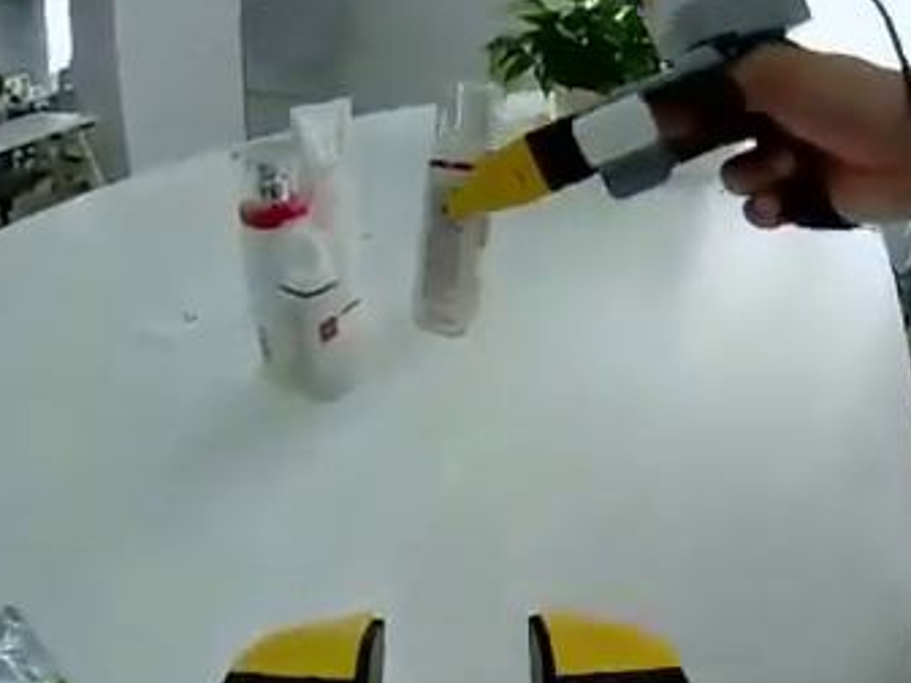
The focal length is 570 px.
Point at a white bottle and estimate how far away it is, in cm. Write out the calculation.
Position in the image: (448, 291)
Edge pixels: (443, 334), (469, 84)
Span in pixels = sqrt((469 - 443)**2 + (334 - 84)**2) = 251 px
Actual span ~ 12.0 cm
Distance from the camera = focal length * actual span / span in pixels = 570 * 12.0 / 251 = 27.3 cm
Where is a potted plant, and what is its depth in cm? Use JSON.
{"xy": [578, 47], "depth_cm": 89.4}
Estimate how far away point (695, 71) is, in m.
0.182
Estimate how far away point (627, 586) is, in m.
0.265
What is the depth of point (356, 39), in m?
2.785
